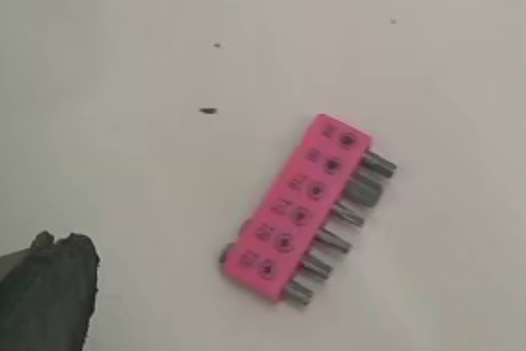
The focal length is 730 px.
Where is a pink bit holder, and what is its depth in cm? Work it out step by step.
Pixel: (331, 174)
Edge pixels: (257, 292), (366, 133)
Size in pixels = √((366 - 257)² + (292 - 133)²) = 193 px
Real size ≈ 4.7 cm
Distance from the camera = focal length · real size / size in pixels = 730 · 4.7 / 193 = 17.8 cm
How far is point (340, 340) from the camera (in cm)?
17.0
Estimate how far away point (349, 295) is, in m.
0.17
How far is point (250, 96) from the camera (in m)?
0.19
